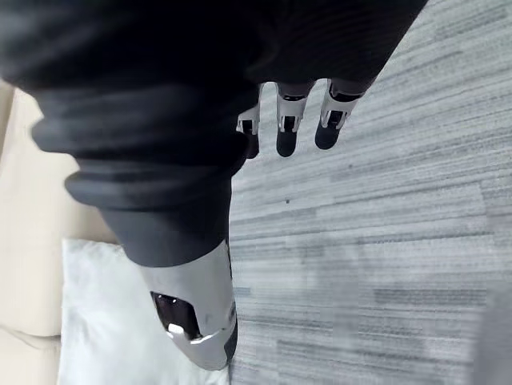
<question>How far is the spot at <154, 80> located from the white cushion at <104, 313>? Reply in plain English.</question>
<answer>It's about 633 mm.</answer>
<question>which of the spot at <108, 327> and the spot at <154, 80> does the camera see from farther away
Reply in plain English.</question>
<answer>The spot at <108, 327>, by depth.</answer>
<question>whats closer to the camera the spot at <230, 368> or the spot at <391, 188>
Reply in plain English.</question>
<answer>The spot at <391, 188> sits closer.</answer>
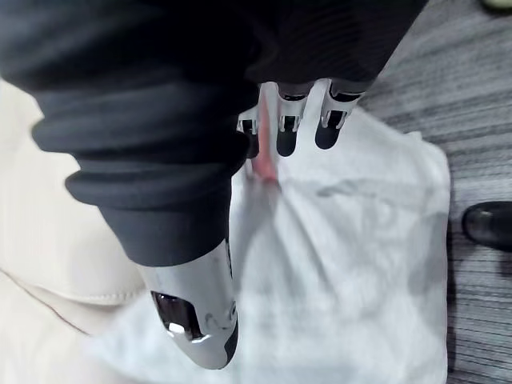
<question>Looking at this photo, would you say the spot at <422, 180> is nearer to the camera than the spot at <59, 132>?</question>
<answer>no</answer>
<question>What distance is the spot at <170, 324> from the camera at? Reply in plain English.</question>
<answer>Close to 70 mm.</answer>
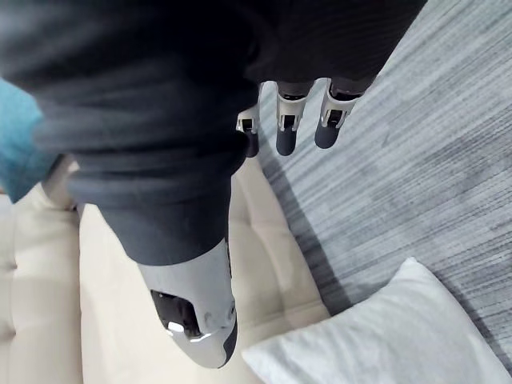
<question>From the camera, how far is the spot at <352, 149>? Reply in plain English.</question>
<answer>Around 610 mm.</answer>
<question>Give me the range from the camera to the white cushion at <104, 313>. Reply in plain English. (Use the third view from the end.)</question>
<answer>About 530 mm.</answer>
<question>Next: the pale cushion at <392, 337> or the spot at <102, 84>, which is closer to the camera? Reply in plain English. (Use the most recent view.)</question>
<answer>The spot at <102, 84> is closest.</answer>
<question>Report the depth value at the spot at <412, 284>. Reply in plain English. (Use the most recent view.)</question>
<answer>Looks like 465 mm.</answer>
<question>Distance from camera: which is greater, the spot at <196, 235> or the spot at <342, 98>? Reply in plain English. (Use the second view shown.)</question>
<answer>Looks like the spot at <342, 98>.</answer>
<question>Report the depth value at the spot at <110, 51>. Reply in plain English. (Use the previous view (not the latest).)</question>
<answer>It's 37 mm away.</answer>
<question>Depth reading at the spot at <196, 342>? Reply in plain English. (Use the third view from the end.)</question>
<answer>Maybe 75 mm.</answer>
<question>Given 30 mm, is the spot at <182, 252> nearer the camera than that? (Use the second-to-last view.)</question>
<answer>no</answer>
